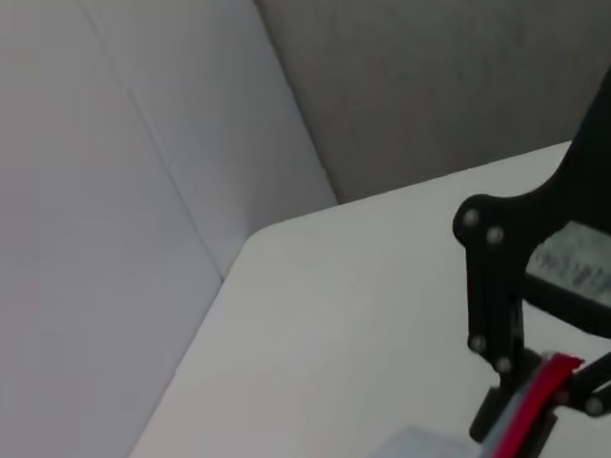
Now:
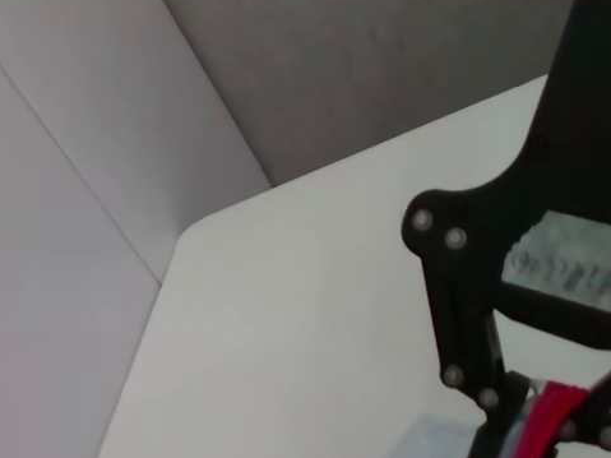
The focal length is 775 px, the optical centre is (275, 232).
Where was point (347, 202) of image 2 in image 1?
[412, 222]
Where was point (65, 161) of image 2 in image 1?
[153, 151]
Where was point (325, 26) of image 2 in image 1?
[412, 58]
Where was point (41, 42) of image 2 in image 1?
[146, 40]
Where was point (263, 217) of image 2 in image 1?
[329, 229]
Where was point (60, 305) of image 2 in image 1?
[131, 281]
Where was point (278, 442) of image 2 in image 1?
[318, 432]
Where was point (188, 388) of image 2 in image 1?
[238, 375]
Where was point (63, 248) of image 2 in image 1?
[140, 229]
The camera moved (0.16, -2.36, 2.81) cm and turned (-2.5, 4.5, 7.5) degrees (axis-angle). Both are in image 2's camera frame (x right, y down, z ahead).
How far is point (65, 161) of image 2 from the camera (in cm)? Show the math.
Match in image 1: (153, 151)
Lens distortion: small
Without the rotation = (153, 151) rotated by (2.5, -4.5, -7.5) degrees = (77, 136)
Parallax in y = 136 − 161 = -25 px
Pixels from centre = 136 − 232 = -96 px
Depth = (focal length × move down − pixels from centre × move ahead) ÷ parallax = (775 × (-2.36) − (-96) × 2.81) ÷ (-25) = (-1829 − (-269.76)) ÷ (-25) = -1559.24 ÷ (-25) = 62.4 cm
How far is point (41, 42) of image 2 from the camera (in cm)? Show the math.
Match in image 1: (146, 40)
Lens distortion: small
Without the rotation = (146, 40) rotated by (2.5, -4.5, -7.5) degrees = (54, 23)
Parallax in y = 23 − 42 = -19 px
Pixels from centre = 23 − 232 = -209 px
Depth = (focal length × move down − pixels from centre × move ahead) ÷ parallax = (775 × (-2.36) − (-209) × 2.81) ÷ (-19) = (-1829 − (-587.29)) ÷ (-19) = -1241.71 ÷ (-19) = 65.4 cm
